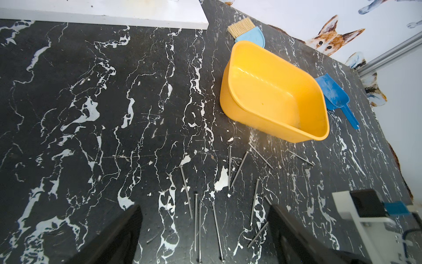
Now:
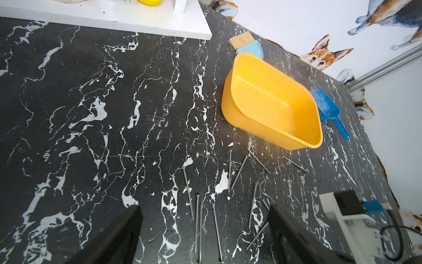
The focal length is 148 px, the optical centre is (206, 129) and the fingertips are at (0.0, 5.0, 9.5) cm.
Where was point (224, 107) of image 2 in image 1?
[222, 101]
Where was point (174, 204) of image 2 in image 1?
[172, 204]
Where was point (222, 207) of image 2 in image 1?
[222, 205]
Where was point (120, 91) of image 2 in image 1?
[113, 89]
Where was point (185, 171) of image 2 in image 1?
[182, 170]
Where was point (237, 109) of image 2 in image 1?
[235, 103]
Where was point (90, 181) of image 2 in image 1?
[84, 184]
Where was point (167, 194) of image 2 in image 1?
[164, 194]
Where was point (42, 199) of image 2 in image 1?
[37, 204]
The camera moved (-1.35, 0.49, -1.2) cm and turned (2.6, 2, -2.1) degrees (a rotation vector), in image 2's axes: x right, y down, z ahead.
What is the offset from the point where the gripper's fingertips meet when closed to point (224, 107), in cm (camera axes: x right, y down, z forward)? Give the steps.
Match in image 1: (222, 101)
Lens distortion: small
With the camera's turn undone = (222, 101) rotated by (-2.6, -2, 2.1) degrees = (218, 108)
Disparity in x = 218 − 224 = -6 px, too small to triangulate
Depth ≈ 30.3 cm
Right of the camera ≈ 3.6 cm
Down from the camera ≈ -4.1 cm
From the fingertips = (right, down, depth) − fingertips = (3.6, -4.1, 30.3) − (0.0, 5.0, 9.5) = (3.6, -9.1, 20.8) cm
If I closed now, would that point be between the fingertips? no
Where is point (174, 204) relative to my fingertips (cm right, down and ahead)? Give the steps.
Match in image 1: (172, 204)
Lens distortion: small
With the camera's turn undone = (172, 204) rotated by (-2.6, -2, 2.1) degrees = (163, 212)
Disparity in x = 163 − 174 = -11 px
Pixels from centre = 163 − 206 = -43 px
Depth = (focal length × move right − pixels from centre × move ahead) ÷ disparity = (148 × (-1.35) − (-43) × (-1.2)) ÷ (-11) = (-199.8 − 51.6) ÷ (-11) = -251.4 ÷ (-11) = 22.9 cm
Right of the camera ≈ -4.9 cm
Down from the camera ≈ 11.0 cm
From the fingertips = (right, down, depth) − fingertips = (-4.9, 11.0, 22.9) − (0.0, 5.0, 9.5) = (-4.9, 6.0, 13.4) cm
If I closed now, would that point be between the fingertips? no
